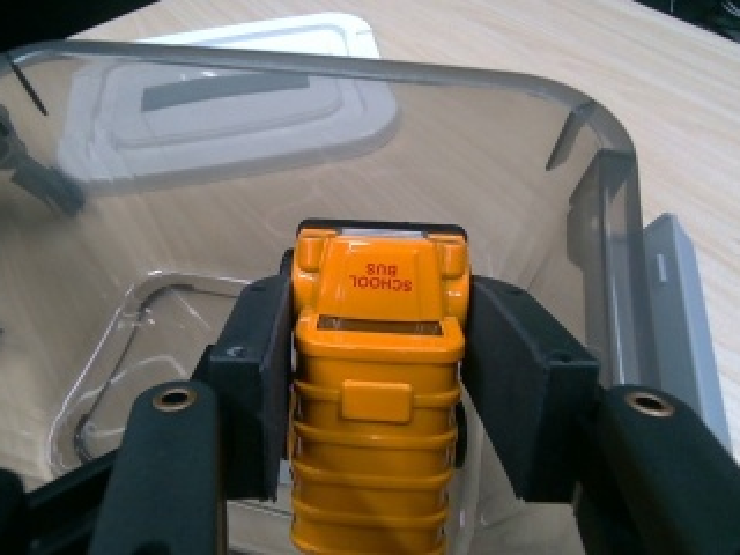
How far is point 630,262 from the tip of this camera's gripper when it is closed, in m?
0.069

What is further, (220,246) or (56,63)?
(220,246)

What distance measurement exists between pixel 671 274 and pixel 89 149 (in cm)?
23.7

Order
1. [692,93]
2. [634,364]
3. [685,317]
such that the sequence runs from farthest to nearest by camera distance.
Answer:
1. [692,93]
2. [685,317]
3. [634,364]

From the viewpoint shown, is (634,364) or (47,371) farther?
(47,371)

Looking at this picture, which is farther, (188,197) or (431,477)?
(188,197)

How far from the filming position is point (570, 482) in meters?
0.077

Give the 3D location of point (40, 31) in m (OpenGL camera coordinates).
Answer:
(-0.319, 0.239, -0.457)

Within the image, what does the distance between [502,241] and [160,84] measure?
0.153 m

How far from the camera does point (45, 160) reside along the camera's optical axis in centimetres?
21.3

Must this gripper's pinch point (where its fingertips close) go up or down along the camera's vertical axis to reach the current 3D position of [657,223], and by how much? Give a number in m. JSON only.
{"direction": "up", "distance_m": 0.025}

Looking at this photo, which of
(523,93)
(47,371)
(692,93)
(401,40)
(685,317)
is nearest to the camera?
(685,317)

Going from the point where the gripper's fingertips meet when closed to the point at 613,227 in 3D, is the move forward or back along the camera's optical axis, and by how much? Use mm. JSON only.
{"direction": "forward", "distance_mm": 24}

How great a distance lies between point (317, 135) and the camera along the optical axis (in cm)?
19.7

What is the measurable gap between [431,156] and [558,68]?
244 millimetres

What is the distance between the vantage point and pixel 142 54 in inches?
7.17

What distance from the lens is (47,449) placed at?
22.5cm

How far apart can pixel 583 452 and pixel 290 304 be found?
5.4cm

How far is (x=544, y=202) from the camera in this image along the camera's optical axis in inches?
7.36

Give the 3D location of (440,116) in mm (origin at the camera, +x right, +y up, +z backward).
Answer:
(24, 56, -178)

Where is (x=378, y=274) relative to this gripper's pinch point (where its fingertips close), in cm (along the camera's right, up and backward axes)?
(0.2, 0.9, 1.8)

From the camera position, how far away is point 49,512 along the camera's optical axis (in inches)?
2.30

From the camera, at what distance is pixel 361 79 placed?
172mm

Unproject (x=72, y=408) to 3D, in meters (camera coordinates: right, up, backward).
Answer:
(-0.147, -0.065, -0.236)

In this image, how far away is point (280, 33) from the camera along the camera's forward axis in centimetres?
41.4

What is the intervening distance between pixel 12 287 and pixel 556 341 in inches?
9.28
